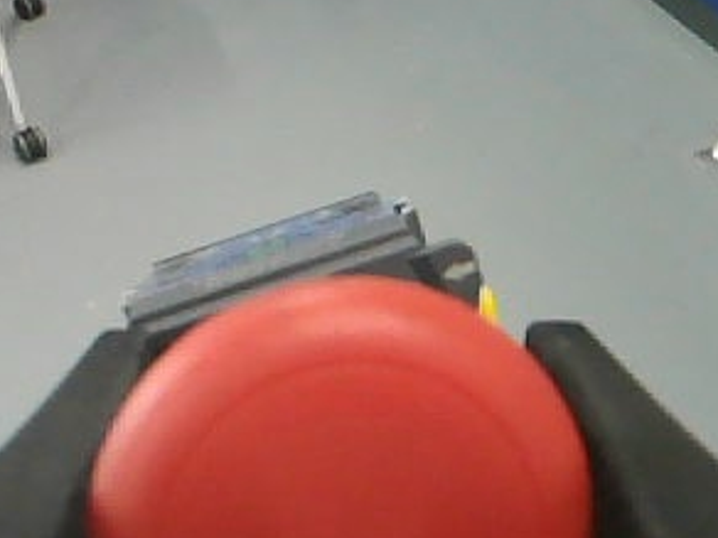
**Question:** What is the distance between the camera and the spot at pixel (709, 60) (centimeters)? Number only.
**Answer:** 201.0

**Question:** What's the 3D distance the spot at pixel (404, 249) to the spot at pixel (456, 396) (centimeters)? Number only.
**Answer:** 16.6

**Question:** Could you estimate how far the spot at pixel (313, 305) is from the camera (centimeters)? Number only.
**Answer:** 9.9

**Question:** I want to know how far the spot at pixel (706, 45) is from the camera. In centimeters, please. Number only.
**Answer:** 205.0

